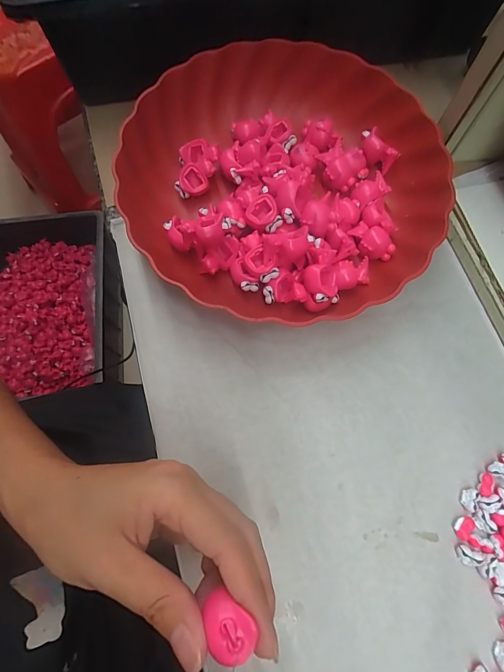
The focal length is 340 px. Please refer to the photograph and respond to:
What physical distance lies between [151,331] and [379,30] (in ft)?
1.145

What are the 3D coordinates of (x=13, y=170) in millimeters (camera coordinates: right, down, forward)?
(-792, -549, 1143)

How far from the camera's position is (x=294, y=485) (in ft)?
0.750

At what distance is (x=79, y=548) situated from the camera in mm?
141

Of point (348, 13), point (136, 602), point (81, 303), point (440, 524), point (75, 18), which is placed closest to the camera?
point (136, 602)

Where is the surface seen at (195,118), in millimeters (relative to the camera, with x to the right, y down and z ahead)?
(-50, -193, 306)

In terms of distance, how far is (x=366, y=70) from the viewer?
28.8cm

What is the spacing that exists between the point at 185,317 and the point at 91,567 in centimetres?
16.9

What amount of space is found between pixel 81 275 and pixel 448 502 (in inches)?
41.76

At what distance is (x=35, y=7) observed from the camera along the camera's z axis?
24.5 cm

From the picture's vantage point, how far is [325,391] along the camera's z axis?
0.247m

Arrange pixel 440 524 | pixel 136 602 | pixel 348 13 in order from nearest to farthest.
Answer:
pixel 136 602, pixel 440 524, pixel 348 13

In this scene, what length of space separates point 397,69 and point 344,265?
255 millimetres

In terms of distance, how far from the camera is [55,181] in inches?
44.09

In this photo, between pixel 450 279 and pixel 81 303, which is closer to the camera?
pixel 450 279

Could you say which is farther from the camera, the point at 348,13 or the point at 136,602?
the point at 348,13

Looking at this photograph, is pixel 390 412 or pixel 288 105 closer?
pixel 390 412

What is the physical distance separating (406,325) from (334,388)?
0.264ft

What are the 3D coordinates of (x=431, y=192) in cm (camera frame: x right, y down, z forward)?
(13.8, -11.0, 26.6)

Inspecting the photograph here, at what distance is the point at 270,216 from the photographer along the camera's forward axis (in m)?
0.250

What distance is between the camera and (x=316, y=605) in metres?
0.209

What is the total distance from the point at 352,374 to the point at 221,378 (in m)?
0.096

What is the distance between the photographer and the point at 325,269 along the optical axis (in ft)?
0.803
